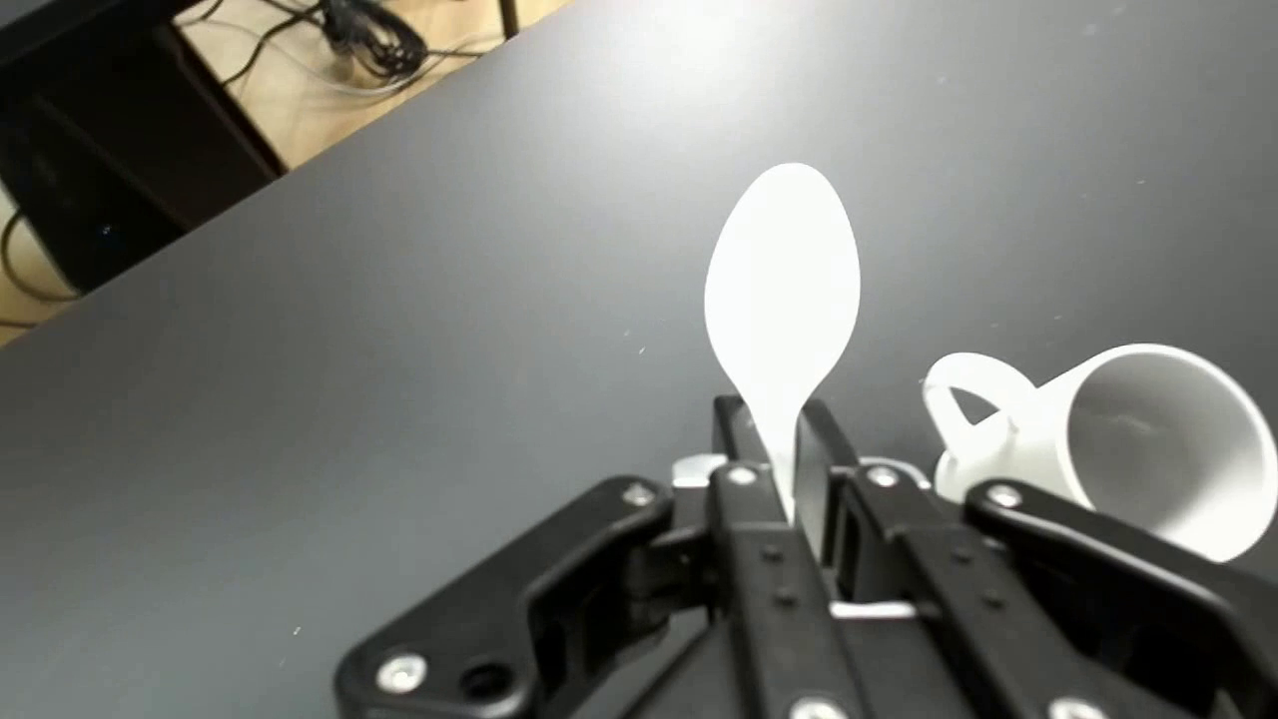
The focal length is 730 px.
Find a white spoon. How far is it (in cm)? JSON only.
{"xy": [783, 276], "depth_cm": 16.1}
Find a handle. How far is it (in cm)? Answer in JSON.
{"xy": [973, 372], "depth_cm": 31.4}
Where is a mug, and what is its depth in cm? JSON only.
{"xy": [1138, 435], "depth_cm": 32.7}
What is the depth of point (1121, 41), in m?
0.487
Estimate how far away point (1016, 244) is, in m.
0.443
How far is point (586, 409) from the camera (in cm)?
40.3
